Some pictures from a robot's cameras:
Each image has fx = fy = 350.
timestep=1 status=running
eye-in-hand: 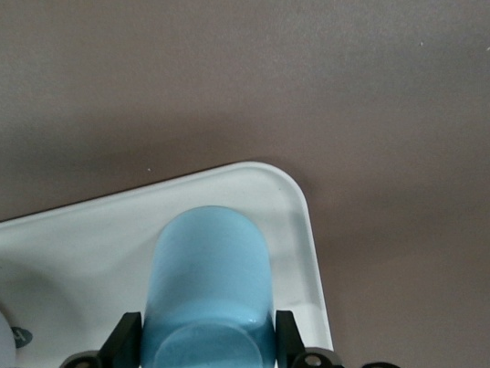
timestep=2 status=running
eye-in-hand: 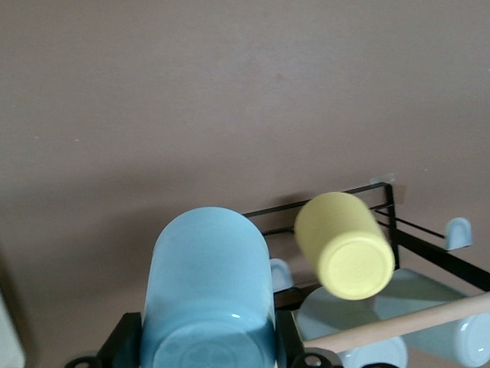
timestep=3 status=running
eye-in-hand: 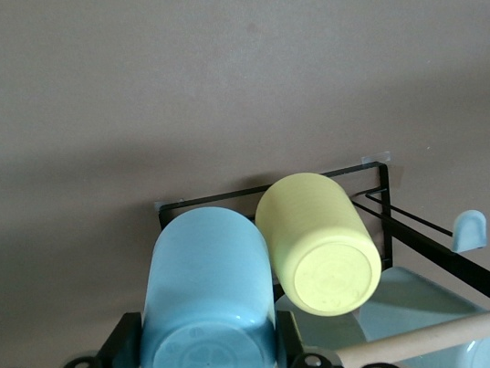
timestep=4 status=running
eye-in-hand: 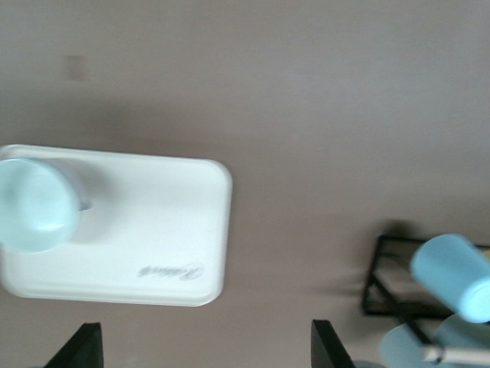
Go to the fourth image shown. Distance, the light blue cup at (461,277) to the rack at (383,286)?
I get 0.13 m.

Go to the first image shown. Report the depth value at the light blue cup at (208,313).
Estimated at 0.13 m.

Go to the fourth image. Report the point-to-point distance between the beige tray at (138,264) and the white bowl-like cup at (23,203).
~0.17 m

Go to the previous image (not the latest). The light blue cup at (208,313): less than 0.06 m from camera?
no

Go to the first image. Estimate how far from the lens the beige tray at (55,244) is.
0.20 m or so.

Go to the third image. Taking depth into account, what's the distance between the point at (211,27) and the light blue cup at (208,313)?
Close to 0.26 m.

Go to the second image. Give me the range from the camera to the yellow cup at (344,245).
Estimated at 0.26 m.

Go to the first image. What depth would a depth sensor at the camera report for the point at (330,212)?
I'd estimate 0.22 m.

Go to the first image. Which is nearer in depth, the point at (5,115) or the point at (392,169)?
The point at (5,115) is closer.

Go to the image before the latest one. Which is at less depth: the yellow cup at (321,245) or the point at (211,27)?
The yellow cup at (321,245) is closer to the camera.

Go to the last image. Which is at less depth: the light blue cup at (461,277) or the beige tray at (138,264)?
The light blue cup, by the look of it.

